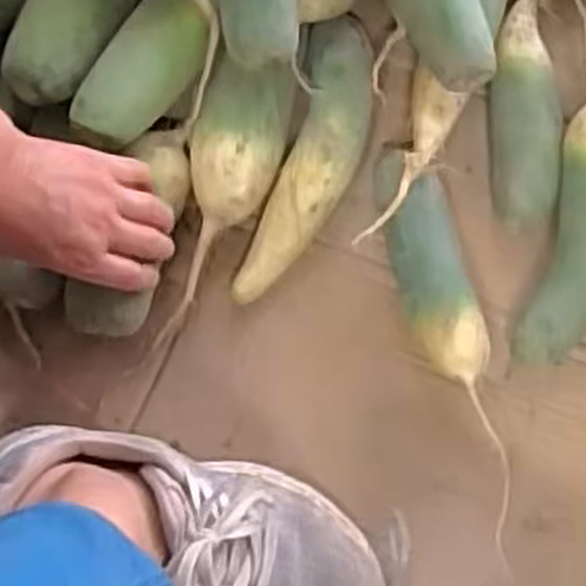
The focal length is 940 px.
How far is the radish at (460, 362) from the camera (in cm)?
60.8
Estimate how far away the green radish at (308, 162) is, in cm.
65.1
